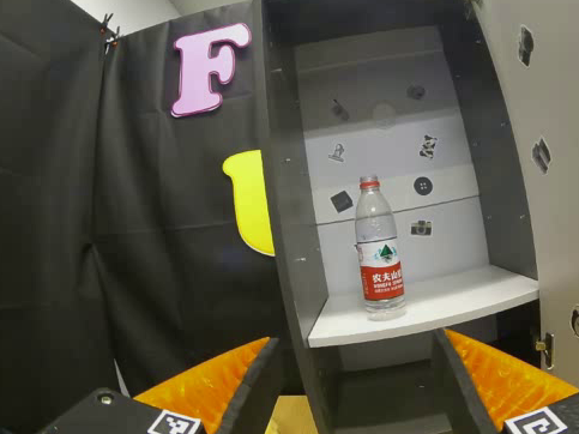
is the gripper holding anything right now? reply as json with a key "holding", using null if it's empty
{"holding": null}
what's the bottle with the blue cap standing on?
a white shelf, but the cap is red
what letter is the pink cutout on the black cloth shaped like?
a capital f
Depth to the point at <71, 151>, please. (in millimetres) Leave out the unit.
1223
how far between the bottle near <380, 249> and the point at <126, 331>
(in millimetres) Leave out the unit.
958
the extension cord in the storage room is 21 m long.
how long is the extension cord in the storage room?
the extension cord in the storage room is 21 m long.
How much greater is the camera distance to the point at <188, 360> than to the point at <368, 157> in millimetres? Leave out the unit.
277
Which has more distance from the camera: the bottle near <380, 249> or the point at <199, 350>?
point at <199, 350>
